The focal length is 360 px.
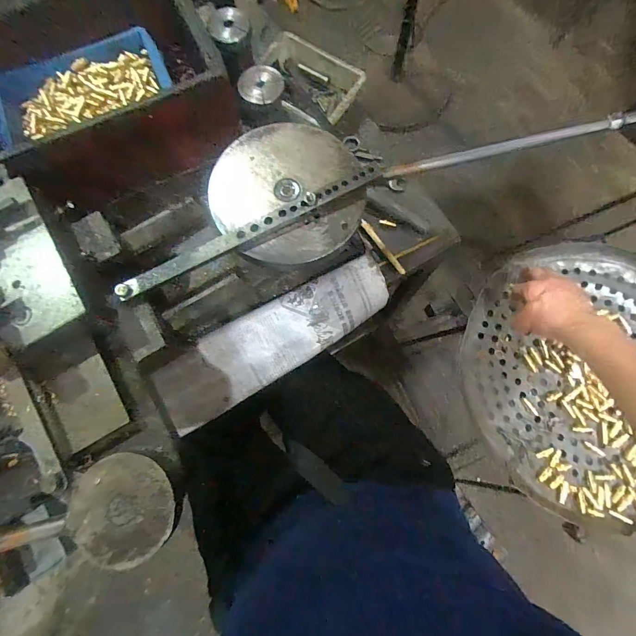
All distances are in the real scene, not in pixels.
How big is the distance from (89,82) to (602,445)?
3.054 feet

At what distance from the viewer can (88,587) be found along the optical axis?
3.706 ft

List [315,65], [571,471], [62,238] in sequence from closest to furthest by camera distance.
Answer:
[62,238], [571,471], [315,65]

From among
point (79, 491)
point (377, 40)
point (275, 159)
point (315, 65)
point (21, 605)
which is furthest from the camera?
point (377, 40)

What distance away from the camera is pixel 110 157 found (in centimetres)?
51.3

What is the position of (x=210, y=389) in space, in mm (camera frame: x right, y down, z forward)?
(-160, 106, 537)

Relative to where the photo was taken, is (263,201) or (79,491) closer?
(79,491)

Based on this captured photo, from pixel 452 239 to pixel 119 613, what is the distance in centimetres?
143.0

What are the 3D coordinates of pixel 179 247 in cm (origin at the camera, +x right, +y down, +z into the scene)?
(-18.4, -9.3, 48.1)

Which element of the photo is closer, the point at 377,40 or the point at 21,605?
the point at 21,605

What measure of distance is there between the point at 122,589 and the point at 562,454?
132.4 cm

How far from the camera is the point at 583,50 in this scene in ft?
5.038

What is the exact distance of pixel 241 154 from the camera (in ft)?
1.490

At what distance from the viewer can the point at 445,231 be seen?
576mm

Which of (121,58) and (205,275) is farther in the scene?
(121,58)

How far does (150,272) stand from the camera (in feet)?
1.353

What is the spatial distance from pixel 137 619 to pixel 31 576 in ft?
2.676

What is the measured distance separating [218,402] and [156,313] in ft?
0.616

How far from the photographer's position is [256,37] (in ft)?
2.316

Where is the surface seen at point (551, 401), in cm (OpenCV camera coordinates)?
(34.3, 12.2, 53.0)

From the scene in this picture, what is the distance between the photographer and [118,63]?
552mm

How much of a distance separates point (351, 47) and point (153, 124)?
1.263m

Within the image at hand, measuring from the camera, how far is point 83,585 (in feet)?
3.711
